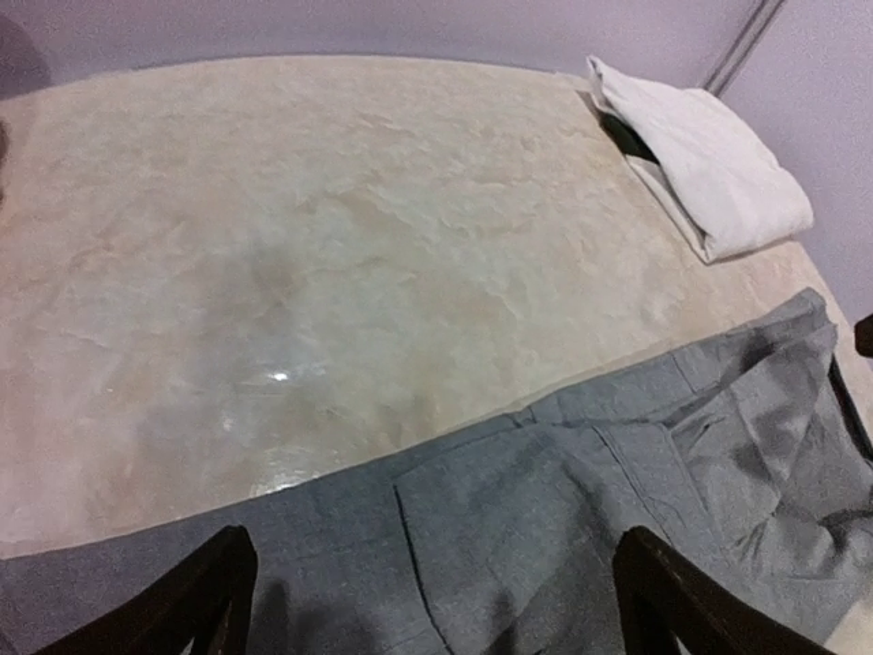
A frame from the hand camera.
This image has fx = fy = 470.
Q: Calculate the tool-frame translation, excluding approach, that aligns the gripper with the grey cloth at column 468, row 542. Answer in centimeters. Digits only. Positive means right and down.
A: (1.5, 8.6)
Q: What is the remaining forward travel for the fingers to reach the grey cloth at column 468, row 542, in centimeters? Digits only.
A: 7.2
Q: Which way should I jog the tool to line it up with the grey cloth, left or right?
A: right
